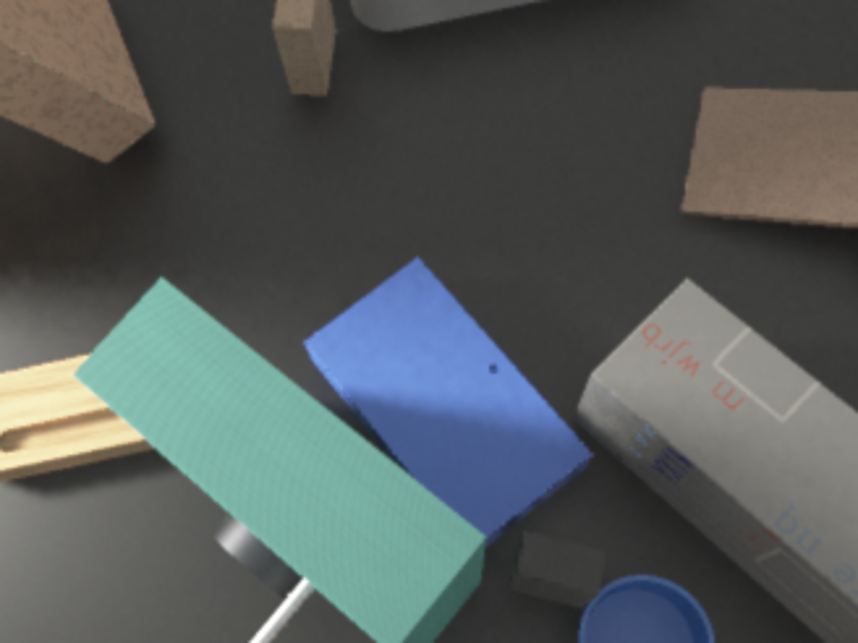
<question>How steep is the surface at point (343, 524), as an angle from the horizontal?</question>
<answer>0°</answer>
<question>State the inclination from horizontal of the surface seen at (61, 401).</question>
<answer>1°</answer>
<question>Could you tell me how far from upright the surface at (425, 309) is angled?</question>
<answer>90°</answer>
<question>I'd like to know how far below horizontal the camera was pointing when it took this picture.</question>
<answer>69°</answer>
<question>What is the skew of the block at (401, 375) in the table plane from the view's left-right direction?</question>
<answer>51°</answer>
